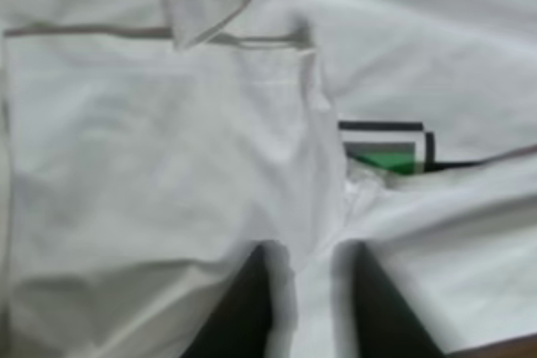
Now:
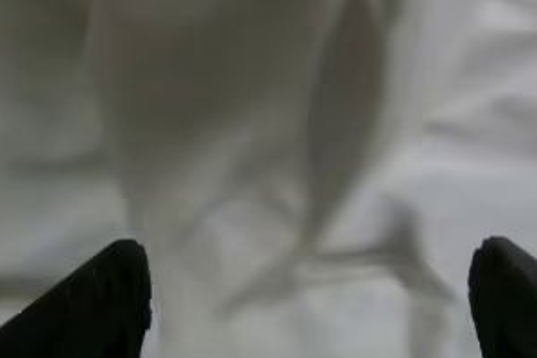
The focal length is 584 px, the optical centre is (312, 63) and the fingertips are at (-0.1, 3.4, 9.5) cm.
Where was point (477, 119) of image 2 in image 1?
out of view
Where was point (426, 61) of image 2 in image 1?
out of view
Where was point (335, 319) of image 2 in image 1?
[262, 69]
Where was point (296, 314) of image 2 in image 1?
[241, 56]
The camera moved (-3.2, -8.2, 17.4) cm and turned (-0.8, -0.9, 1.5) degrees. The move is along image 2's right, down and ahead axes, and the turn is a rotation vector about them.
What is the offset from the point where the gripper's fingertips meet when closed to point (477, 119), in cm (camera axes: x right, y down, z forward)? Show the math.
In image 1: out of view, so can't triangulate
Estimated depth: about 18.4 cm
Right of the camera = (x - centre x) * depth / focal length = (477 - 312) * 18.4 / 584 = 5.2 cm
Down from the camera = (y - centre y) * depth / focal length = (119 - 63) * 18.4 / 584 = 1.8 cm
Offset = (right, down, depth) - fingertips = (5.2, 1.8, 18.4) - (-0.1, 3.4, 9.5) = (5.3, -1.6, 8.9) cm
Between the fingers? no
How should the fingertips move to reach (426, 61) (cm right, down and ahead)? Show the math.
In image 1: out of view, so can't triangulate
Estimated depth: about 18.1 cm
Right of the camera = (x - centre x) * depth / focal length = (426 - 312) * 18.1 / 584 = 3.5 cm
Down from the camera = (y - centre y) * depth / focal length = (61 - 63) * 18.1 / 584 = -0.1 cm
Offset = (right, down, depth) - fingertips = (3.5, -0.1, 18.1) - (-0.1, 3.4, 9.5) = (3.6, -3.5, 8.6) cm
Between the fingers? no
